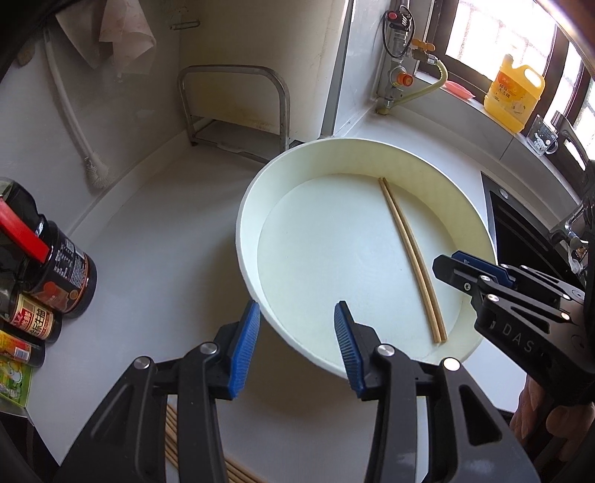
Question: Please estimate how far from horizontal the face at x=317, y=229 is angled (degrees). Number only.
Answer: 0

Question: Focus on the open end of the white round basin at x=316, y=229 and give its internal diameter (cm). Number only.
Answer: 27.2

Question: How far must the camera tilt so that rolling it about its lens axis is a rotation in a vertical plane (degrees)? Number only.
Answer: 57

